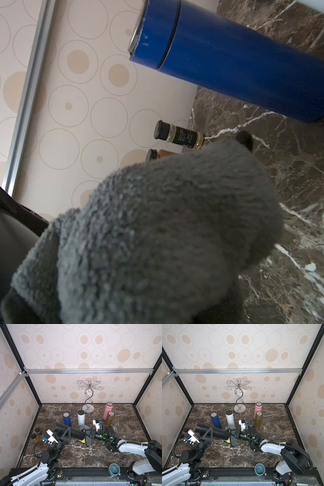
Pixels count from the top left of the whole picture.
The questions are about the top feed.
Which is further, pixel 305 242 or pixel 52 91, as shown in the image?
pixel 52 91

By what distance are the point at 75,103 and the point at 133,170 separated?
23.11 inches

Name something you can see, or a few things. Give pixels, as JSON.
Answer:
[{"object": "grey cloth", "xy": [157, 232]}]

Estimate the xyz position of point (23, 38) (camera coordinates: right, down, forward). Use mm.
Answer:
(-353, -294, 532)

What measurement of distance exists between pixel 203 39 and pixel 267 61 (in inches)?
2.70

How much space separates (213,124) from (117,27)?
363mm

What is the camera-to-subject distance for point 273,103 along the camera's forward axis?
261mm

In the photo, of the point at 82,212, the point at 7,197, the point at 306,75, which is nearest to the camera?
the point at 82,212

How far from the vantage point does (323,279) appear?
24.1 cm

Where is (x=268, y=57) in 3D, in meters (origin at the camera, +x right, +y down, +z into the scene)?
(0.101, -0.094, 0.230)

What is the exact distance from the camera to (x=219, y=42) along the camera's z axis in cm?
21.3

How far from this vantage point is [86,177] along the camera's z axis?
0.62 m

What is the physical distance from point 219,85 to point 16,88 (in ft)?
1.76

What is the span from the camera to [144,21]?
19.2 centimetres

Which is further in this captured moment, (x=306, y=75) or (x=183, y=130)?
(x=183, y=130)

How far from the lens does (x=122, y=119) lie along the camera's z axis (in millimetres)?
632

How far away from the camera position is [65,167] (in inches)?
23.81

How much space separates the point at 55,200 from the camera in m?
0.61
